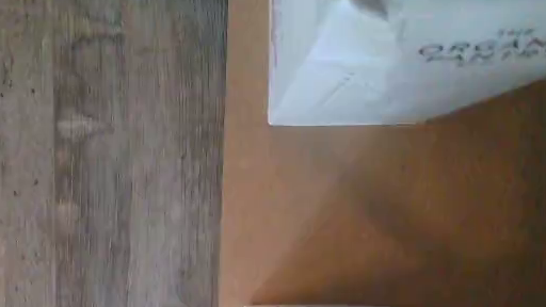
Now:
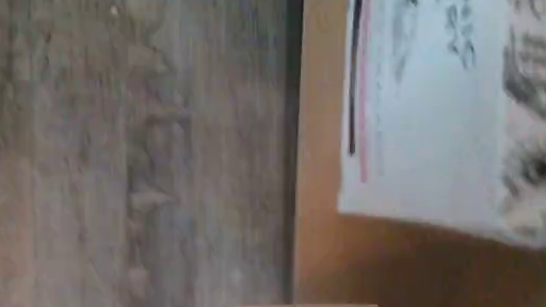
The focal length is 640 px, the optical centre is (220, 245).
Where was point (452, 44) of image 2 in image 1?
out of view
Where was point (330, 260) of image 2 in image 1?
[261, 178]
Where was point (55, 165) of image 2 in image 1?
out of view
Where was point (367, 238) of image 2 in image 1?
[301, 153]
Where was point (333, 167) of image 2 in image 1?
[263, 74]
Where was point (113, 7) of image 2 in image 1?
out of view
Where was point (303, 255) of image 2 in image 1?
[232, 172]
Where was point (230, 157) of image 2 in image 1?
[167, 81]
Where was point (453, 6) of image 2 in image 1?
out of view
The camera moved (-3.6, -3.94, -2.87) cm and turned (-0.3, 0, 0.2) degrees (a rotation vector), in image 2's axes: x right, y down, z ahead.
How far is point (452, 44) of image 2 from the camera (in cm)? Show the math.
In image 1: out of view, so can't triangulate
Depth ≈ 15.7 cm
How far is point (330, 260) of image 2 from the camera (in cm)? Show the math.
In image 1: (261, 178)
Lens distortion: small
With the camera's turn undone = (261, 178) rotated by (0.3, 0, -0.2) degrees = (261, 174)
Shift in y = 174 - 260 = -86 px
Pixels from centre = 174 - 245 = -71 px
Depth = (focal length * move down - pixels from centre * move ahead) / shift = (640 * (-3.94) - (-71) * (-2.87)) / (-86) = (-2521.6 - 203.77) / (-86) = -2725.37 / (-86) = 31.7 cm
